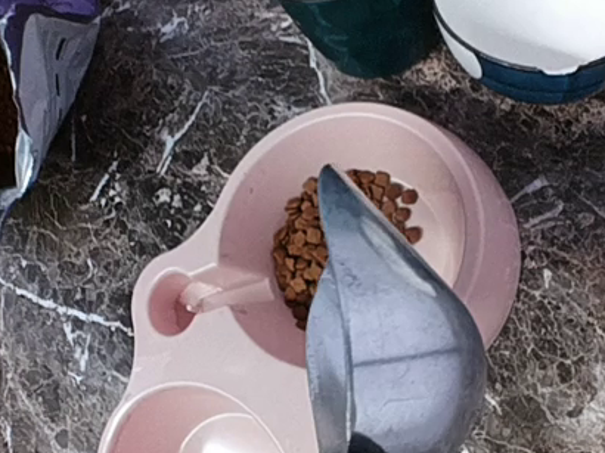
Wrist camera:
Query: Could you check which is nearer to the camera, the spot at pixel [272, 31] or the spot at pixel [540, 316]? Answer in JSON.
Result: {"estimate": "spot at pixel [540, 316]"}
Query: Does the camera see the spot at pixel [207, 412] at a greater distance than the spot at pixel [177, 80]? Answer in JSON.
Result: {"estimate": false}
Query: How much farther than the spot at pixel [238, 112] is the spot at pixel [39, 248] from the camera (m)? Answer in JSON.
Result: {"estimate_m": 0.058}
Query: Could you estimate how far the spot at pixel [50, 154] is from the camera (m)? Answer in JSON.
Result: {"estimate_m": 0.430}
